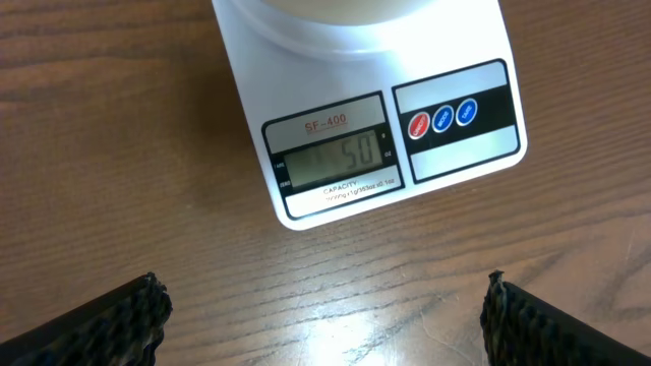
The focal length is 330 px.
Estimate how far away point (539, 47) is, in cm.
20.7
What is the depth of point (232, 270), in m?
0.191
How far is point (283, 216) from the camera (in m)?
0.177
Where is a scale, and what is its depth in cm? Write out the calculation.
Position in the image: (380, 102)
Opposite edges: (246, 118), (509, 44)
Size in the image = √((509 − 246)² + (118 − 44)²) = 273 px
Actual size ≈ 14.8 cm
Depth = focal length × actual size ÷ size in the image = 330 × 14.8 ÷ 273 = 17.9 cm
